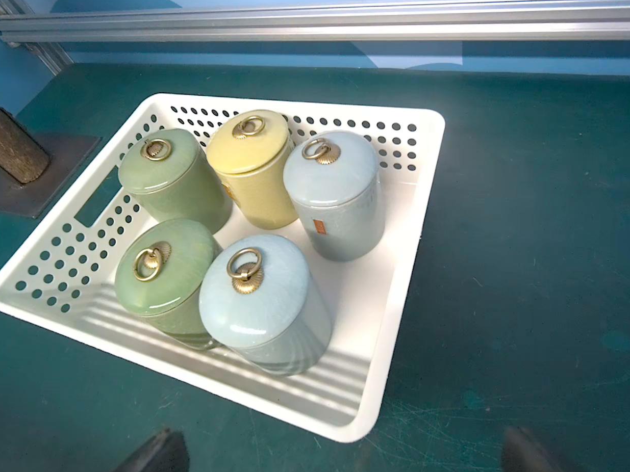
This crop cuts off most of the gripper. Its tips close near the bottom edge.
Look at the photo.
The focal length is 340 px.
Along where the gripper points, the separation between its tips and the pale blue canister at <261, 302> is 13.0 cm.
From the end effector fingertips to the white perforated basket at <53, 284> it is 35.3 cm.
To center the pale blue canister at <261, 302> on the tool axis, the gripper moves 5.1 cm left and 3.5 cm down.
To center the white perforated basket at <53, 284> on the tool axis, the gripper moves 26.9 cm left and 7.4 cm down.
